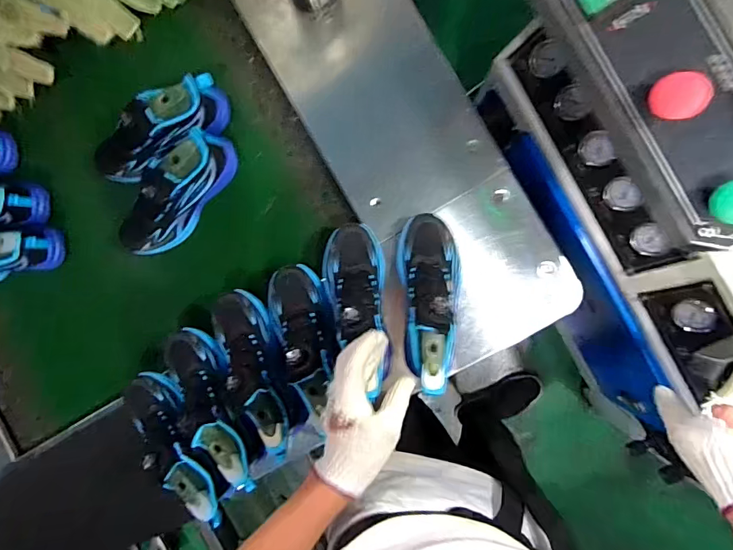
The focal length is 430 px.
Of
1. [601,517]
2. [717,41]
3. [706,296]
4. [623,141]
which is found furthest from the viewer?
[601,517]

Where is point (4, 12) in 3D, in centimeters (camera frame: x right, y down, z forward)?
(-51.4, -37.2, 57.8)

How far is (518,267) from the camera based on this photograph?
0.700 metres

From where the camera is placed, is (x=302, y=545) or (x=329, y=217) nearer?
(x=302, y=545)

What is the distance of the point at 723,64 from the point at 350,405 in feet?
1.534

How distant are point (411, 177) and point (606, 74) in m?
0.302

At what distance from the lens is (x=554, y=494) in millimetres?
1421

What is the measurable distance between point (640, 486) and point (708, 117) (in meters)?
1.233

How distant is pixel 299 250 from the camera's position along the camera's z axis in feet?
2.432

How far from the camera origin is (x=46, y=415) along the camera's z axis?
0.789 m

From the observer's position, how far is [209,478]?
0.633 m

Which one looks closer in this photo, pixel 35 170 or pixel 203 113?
pixel 203 113

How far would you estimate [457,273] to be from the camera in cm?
65.0

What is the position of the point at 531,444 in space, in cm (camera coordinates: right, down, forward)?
(49.0, 50.6, 133.6)

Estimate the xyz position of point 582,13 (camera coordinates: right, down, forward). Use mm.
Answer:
(210, -256, 439)

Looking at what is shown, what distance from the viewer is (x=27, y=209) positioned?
71.3 centimetres

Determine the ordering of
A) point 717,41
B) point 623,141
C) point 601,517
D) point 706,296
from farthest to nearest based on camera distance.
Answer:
point 601,517 → point 706,296 → point 623,141 → point 717,41

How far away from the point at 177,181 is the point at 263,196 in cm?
15.1

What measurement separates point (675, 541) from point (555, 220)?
1.035 m

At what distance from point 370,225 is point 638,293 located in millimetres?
448

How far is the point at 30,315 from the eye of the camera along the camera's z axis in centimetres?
76.8

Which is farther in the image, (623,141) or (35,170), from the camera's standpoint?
(35,170)

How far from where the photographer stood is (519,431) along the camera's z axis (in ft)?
4.353
